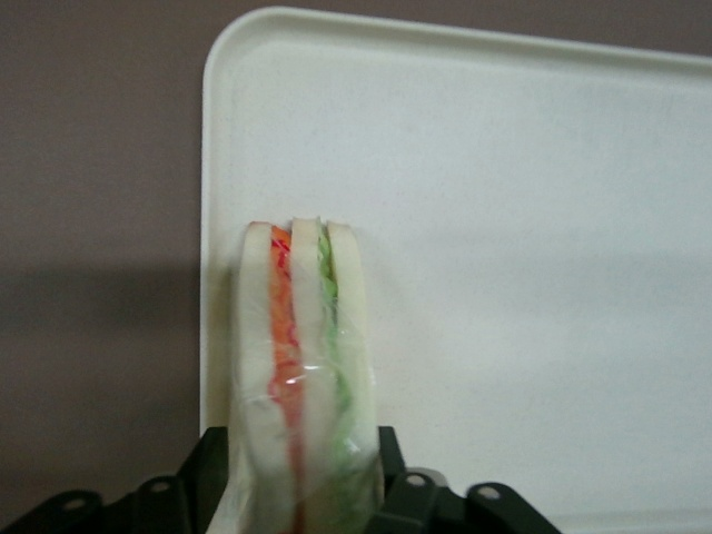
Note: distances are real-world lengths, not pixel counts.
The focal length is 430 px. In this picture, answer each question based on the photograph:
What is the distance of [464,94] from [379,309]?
0.115 metres

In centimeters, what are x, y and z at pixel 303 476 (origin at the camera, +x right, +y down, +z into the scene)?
(-1.7, 6.2, 13.0)

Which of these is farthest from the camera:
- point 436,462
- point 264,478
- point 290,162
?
point 436,462

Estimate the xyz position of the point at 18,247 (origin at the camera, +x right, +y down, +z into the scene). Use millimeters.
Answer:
(-152, -11, 191)

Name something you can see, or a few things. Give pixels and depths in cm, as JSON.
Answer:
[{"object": "sandwich", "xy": [300, 368], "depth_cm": 14.3}, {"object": "tray", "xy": [501, 223], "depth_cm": 22.2}]

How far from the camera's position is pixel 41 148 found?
0.189 meters

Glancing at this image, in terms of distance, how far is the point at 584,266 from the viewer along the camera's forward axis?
232 millimetres

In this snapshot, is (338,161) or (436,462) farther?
(436,462)

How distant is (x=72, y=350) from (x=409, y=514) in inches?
6.95

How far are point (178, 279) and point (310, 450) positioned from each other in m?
0.112

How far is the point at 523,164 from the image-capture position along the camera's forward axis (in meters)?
0.222

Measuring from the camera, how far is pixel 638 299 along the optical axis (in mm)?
239

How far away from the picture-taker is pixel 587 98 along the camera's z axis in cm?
22.4

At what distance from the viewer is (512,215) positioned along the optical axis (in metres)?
0.223

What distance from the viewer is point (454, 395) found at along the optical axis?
8.91 inches

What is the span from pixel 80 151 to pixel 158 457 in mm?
148

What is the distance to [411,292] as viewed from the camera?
0.218m
